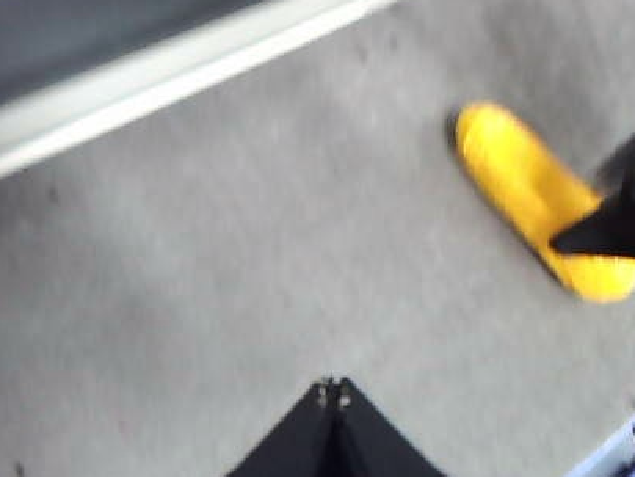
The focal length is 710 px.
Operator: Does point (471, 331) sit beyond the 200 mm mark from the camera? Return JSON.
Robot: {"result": true}
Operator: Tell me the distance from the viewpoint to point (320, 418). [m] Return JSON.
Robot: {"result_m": 0.11}
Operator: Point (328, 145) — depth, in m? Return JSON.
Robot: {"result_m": 0.40}
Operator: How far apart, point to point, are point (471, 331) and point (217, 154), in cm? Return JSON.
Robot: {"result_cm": 17}
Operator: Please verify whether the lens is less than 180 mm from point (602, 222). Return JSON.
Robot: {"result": false}
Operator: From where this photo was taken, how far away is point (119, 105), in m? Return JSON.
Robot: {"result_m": 0.32}
